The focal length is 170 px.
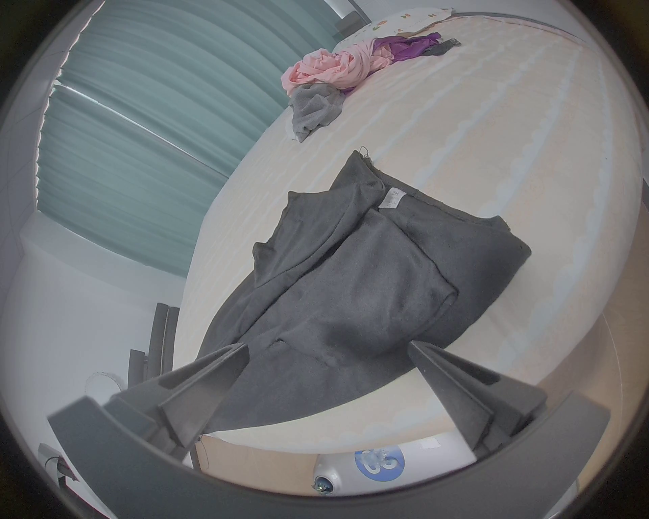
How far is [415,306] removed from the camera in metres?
0.111

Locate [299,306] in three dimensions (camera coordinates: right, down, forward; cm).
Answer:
(-2.5, 4.9, 17.8)

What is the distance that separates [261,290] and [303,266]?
0.085 metres

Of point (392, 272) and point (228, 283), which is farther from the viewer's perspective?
point (228, 283)

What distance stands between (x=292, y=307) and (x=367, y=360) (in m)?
0.100

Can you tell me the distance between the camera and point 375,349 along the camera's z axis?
0.122 metres

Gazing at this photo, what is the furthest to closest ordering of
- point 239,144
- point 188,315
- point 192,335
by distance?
point 239,144, point 188,315, point 192,335

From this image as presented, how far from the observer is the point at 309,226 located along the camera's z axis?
227 mm

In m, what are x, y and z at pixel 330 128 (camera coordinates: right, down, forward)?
(0.013, -0.280, 0.321)

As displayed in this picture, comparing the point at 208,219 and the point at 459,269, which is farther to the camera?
the point at 208,219

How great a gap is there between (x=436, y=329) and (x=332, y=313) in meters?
0.082

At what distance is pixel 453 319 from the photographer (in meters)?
0.100

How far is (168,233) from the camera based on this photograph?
5.139 feet

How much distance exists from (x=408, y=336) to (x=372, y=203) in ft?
0.412

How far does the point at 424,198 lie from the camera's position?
0.468ft

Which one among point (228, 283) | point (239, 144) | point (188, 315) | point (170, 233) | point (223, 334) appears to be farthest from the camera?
point (170, 233)

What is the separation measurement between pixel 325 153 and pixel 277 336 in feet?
1.005

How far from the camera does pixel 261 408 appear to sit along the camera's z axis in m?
0.172

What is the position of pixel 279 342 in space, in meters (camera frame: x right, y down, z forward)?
(-0.051, 0.094, 0.184)

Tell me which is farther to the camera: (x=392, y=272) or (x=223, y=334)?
(x=223, y=334)

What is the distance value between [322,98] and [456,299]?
46.8 centimetres

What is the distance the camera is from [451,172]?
0.134 m

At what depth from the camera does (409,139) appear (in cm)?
17.8
